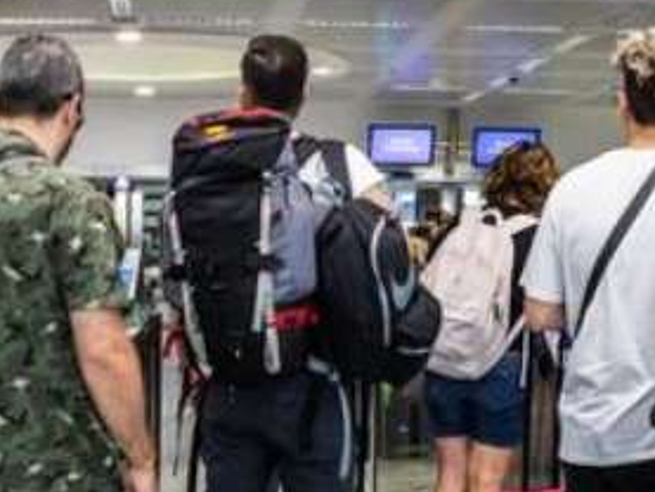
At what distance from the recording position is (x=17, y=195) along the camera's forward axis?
1977mm

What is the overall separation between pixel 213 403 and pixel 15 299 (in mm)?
804

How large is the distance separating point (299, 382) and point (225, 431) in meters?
0.21

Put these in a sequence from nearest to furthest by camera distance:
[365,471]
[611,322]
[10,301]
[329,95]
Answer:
1. [10,301]
2. [611,322]
3. [365,471]
4. [329,95]

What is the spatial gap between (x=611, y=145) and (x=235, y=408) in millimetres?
13110

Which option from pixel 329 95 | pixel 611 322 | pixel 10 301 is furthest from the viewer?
pixel 329 95

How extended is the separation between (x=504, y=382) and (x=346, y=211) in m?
1.37

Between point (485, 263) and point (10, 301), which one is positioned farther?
point (485, 263)

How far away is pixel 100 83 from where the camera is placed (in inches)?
548

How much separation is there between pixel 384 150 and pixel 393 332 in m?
11.6

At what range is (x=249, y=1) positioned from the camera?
853cm

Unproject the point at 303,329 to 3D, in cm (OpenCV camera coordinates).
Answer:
(-5, 18, 256)

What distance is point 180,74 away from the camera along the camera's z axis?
45.8 feet

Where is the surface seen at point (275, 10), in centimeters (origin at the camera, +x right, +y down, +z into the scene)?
(-40, -176, 894)

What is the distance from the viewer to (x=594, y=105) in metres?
15.2

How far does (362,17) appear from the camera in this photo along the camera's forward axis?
9.22m

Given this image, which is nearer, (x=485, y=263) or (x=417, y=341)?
(x=417, y=341)

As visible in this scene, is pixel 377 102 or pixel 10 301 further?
pixel 377 102

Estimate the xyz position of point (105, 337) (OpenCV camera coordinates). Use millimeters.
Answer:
(-377, 154, 1959)

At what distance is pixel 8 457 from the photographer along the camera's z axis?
1982mm

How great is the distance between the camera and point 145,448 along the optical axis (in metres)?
2.07

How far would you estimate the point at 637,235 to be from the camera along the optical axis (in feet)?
8.02

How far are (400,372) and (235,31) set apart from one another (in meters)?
7.59
